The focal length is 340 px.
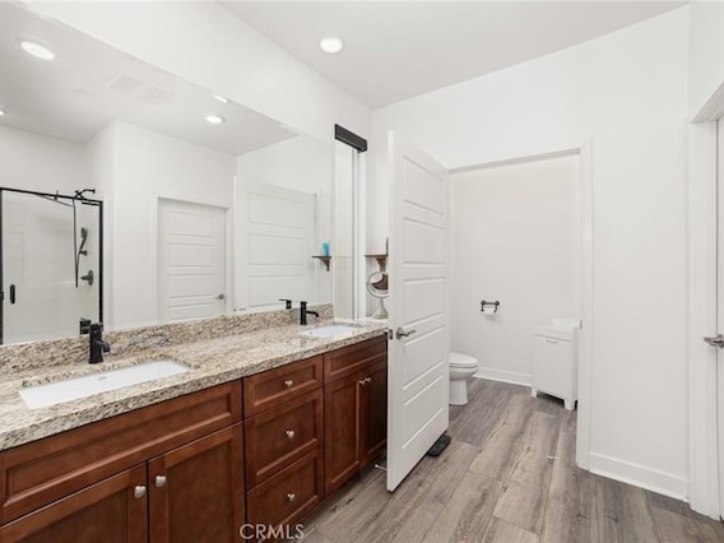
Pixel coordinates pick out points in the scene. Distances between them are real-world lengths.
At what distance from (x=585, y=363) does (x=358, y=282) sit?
5.58 feet

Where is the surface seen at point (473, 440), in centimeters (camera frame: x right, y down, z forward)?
(82, 124, 255)

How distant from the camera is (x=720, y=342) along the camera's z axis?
5.64ft

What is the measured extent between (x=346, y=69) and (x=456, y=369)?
2.63 meters

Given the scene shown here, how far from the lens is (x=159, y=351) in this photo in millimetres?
1614

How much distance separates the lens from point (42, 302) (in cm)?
135

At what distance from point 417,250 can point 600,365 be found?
4.36 feet

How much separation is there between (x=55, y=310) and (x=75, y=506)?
2.64 ft

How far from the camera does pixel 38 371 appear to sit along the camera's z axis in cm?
130

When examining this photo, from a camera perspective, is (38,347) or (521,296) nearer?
(38,347)

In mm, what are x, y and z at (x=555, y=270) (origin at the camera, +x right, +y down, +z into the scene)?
(1994, -7, 3603)

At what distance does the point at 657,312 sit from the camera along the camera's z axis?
1997 millimetres

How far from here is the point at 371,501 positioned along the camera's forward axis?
186cm

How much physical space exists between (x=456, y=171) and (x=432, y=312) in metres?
1.12

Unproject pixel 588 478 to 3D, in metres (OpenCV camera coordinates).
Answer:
(1.36, 1.25, 2.10)

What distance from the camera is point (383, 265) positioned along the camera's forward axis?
2.93 metres

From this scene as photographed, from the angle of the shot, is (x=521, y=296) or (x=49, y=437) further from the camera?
(x=521, y=296)

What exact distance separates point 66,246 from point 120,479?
3.16 feet

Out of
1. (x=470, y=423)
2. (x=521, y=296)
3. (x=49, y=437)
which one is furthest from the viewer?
(x=521, y=296)

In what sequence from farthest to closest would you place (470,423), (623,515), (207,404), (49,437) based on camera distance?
(470,423), (623,515), (207,404), (49,437)

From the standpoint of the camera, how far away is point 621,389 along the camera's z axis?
2.09 metres

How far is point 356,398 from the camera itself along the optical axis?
1991mm

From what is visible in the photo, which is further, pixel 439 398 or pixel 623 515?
pixel 439 398
